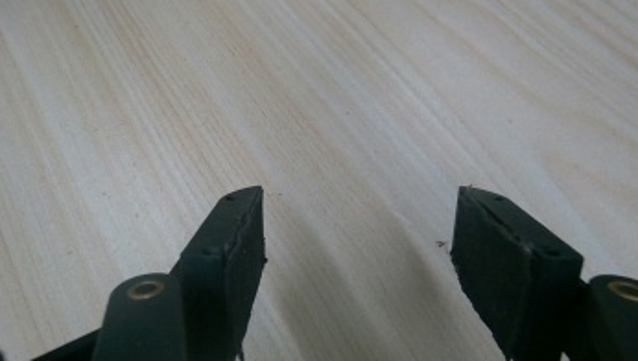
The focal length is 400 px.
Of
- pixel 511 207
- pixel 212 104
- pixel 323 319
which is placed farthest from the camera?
pixel 212 104

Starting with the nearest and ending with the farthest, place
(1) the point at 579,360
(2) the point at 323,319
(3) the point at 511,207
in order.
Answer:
(1) the point at 579,360 → (3) the point at 511,207 → (2) the point at 323,319

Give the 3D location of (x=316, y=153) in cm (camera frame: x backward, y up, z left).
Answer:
(-13.7, 0.9, 0.1)

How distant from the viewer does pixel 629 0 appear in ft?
0.502

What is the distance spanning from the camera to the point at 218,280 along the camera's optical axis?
6.7cm

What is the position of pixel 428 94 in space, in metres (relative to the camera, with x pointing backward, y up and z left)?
(-0.143, 0.031, -0.039)

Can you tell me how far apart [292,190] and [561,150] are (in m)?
0.090

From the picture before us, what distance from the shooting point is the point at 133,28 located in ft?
0.538

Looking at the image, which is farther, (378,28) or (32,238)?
(378,28)

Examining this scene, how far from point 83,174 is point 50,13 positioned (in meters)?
0.081

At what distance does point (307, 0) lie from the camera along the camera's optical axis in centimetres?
16.3

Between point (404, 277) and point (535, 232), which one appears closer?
point (535, 232)

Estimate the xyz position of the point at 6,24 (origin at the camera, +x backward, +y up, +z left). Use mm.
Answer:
(-170, 65, 131)

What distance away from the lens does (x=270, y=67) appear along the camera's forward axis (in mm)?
152

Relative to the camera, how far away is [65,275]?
12.7 cm

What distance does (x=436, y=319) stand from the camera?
0.376 feet

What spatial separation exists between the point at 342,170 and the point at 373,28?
61mm

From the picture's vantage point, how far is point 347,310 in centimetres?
11.7

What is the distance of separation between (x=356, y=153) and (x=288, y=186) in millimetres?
26

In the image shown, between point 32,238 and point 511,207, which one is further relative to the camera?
point 32,238

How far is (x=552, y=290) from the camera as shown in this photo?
6.6 centimetres

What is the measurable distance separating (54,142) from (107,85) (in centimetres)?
2.9
